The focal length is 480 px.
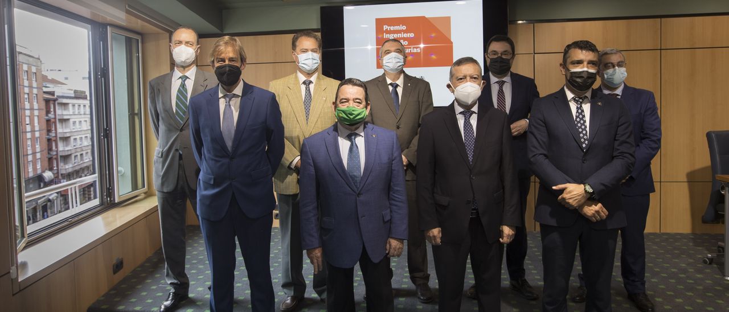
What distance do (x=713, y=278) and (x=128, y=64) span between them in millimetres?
5530

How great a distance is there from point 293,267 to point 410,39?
3.11 metres

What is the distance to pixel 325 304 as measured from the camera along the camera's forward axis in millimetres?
3133

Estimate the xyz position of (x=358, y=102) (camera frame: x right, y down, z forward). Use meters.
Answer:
(-0.03, -0.26, 2.30)

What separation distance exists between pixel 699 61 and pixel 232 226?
16.5 ft

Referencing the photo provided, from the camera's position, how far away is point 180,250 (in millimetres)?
3285

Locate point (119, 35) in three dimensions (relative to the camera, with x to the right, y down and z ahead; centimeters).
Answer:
(-244, -120, 473)

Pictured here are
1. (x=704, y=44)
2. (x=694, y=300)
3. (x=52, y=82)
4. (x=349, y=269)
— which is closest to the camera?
(x=349, y=269)

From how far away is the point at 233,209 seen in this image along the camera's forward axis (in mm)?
2555

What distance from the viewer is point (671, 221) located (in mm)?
5113

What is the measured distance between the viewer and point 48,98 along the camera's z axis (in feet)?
12.4

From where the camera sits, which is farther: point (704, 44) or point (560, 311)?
point (704, 44)

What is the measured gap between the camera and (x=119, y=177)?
4809 millimetres

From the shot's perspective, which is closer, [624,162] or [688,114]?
[624,162]

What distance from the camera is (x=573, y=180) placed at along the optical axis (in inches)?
96.2

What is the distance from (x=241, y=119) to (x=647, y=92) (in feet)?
8.26

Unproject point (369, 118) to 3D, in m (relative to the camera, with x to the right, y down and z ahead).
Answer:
(0.03, -0.24, 3.05)

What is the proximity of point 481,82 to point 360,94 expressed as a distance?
0.69m

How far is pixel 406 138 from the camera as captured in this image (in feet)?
9.91

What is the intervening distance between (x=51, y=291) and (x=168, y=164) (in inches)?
39.9

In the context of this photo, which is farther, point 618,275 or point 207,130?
point 618,275

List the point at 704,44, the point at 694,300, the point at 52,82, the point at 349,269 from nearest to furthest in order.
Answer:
the point at 349,269 → the point at 694,300 → the point at 52,82 → the point at 704,44

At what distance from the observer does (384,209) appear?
2326 mm
